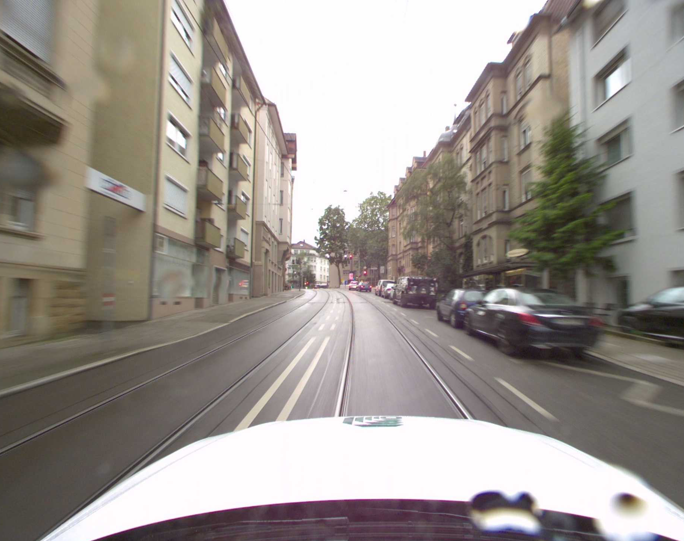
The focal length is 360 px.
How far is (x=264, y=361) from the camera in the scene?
23.4 ft

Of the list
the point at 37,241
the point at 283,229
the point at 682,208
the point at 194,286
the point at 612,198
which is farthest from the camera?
the point at 283,229

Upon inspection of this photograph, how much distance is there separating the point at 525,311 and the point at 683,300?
4.16 metres

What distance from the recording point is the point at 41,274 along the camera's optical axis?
9649 mm

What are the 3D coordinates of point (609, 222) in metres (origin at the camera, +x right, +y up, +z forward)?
(11.42, 1.99, 14.69)

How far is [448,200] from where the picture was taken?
31691 millimetres

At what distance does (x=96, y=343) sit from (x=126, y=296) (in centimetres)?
497

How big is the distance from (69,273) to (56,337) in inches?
66.8

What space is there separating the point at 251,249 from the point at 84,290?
1810 centimetres

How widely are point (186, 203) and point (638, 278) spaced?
19186mm

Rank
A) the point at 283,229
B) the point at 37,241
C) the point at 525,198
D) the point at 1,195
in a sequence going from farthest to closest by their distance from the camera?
the point at 283,229 > the point at 525,198 > the point at 37,241 > the point at 1,195

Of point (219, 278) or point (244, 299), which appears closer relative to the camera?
point (219, 278)

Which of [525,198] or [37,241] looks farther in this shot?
[525,198]

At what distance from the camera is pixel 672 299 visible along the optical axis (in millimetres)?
8729

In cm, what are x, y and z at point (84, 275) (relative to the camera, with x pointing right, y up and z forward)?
(-739, -16, 1101)

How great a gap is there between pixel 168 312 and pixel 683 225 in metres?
19.1

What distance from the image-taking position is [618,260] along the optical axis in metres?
13.7

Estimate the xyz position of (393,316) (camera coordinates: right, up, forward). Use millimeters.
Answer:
(2171, -1907, 14932)

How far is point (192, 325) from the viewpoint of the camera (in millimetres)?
13278

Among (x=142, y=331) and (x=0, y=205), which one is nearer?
(x=0, y=205)

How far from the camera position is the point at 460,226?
115ft

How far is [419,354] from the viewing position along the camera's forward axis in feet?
24.1

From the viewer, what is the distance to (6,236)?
29.0 ft
